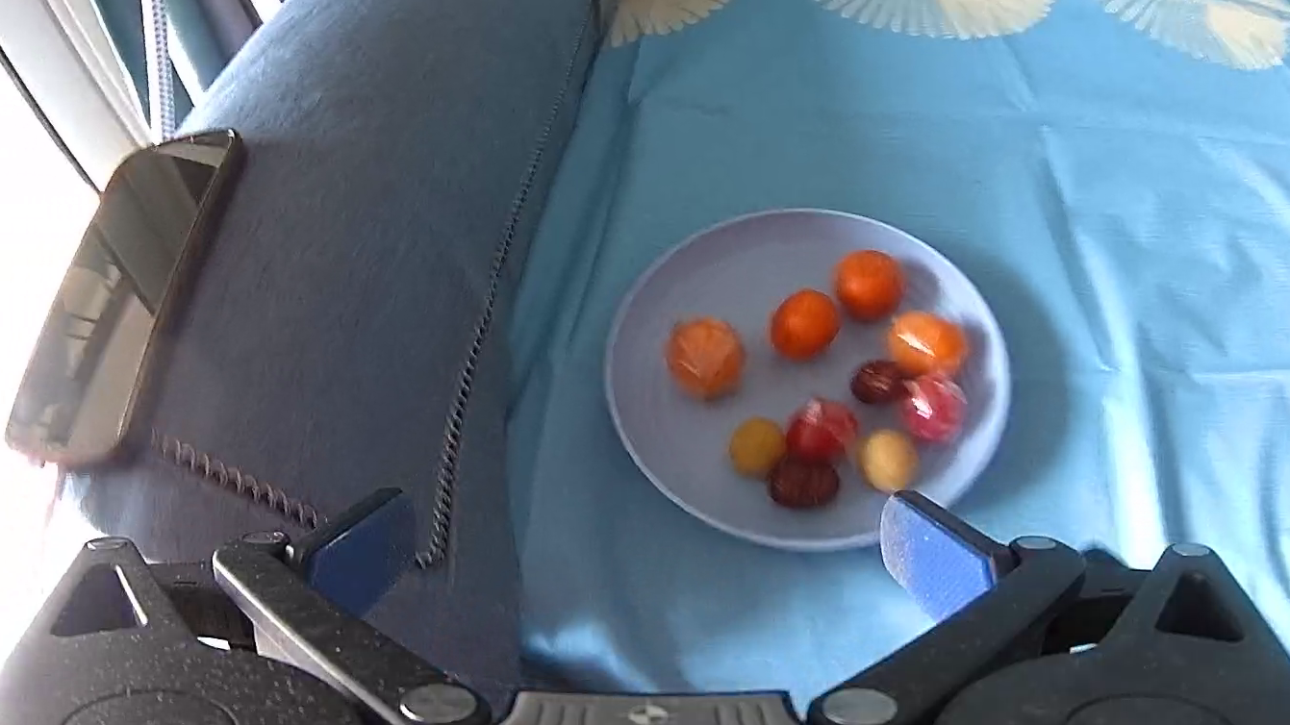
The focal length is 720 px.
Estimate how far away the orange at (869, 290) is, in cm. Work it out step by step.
Physical size ≈ 3.7 cm
Edge pixels: (869, 250), (869, 321)
Size in pixels = 321 - 250 = 71 px
Distance = focal length × physical size / size in pixels = 720 × 3.7 / 71 = 37.5 cm
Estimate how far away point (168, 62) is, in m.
0.542
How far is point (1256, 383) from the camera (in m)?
0.301
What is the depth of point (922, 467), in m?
0.305
